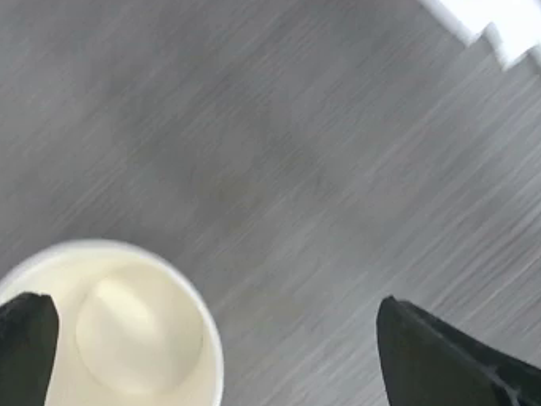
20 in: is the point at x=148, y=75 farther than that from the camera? no
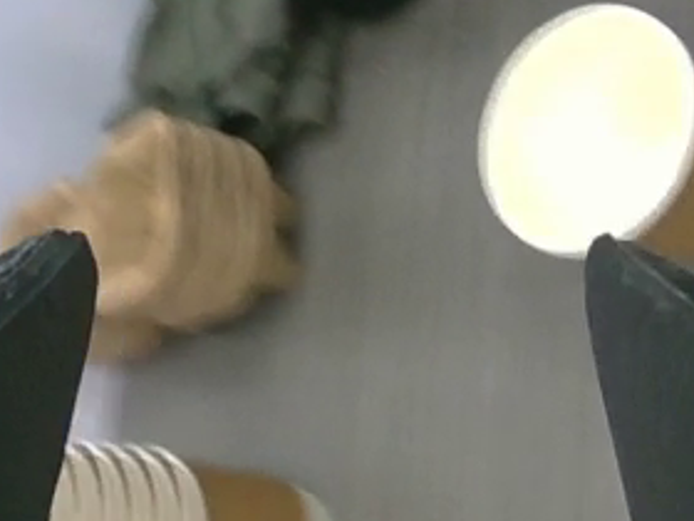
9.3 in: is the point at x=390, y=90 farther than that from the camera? yes
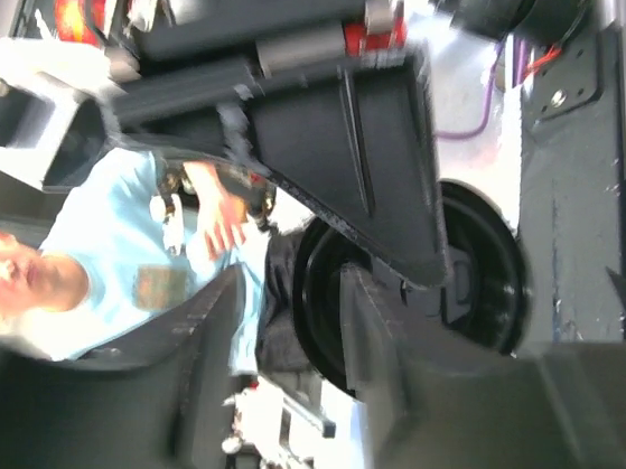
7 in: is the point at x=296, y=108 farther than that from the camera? no
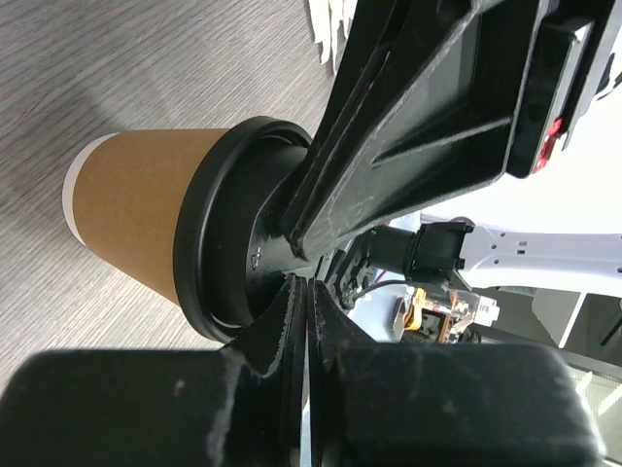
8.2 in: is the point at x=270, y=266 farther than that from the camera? no
